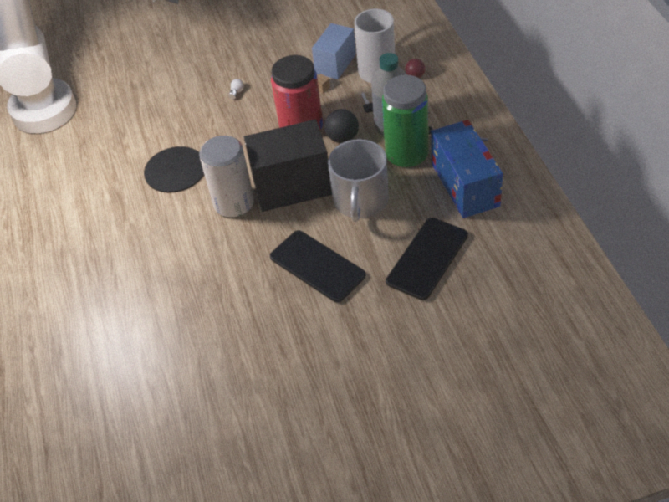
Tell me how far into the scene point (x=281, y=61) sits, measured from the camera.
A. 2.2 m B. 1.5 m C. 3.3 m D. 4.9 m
B
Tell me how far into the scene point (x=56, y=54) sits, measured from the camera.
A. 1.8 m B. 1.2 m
A
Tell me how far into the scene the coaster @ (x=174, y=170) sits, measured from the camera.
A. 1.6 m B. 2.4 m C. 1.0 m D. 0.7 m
A
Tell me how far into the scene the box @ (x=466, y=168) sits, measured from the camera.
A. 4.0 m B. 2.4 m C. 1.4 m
C
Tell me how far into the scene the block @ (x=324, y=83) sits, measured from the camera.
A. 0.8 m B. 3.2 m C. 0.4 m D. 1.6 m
D
